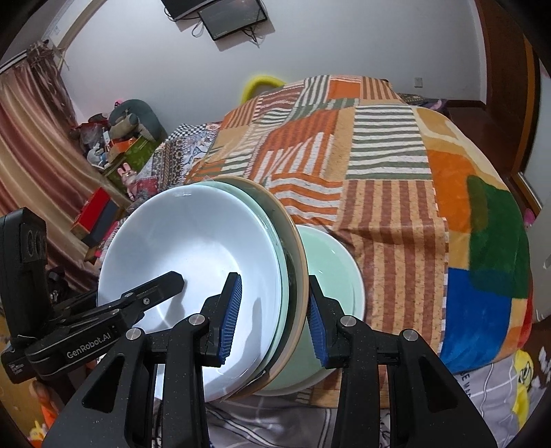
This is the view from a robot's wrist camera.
> By what amount is the mint green bowl near (x=330, y=272) deeper than the tan plate near (x=299, y=248)? (in centimeters) Roughly is fine.
10
> What's the depth to the white bowl near (x=193, y=248)? (in centimeters) Roughly is fine.
16
> Please compute the straight-line distance between the tan plate near (x=299, y=248) and the mint green bowl near (x=330, y=272). (in centimeters) Roughly is fine.
11
> For this photo, is the striped patchwork blanket near (x=396, y=179) or the point at (x=286, y=64) closer to the camera?
striped patchwork blanket near (x=396, y=179)
> Less than 40 centimetres from the camera: is that where the point at (x=212, y=236) is? Return a boolean.
true
> Which is farther away in this picture, the point at (x=381, y=76) or the point at (x=218, y=373)?
point at (x=381, y=76)
> i need the depth for the point at (x=257, y=91)
(in centimeters) Roughly is fine.
133
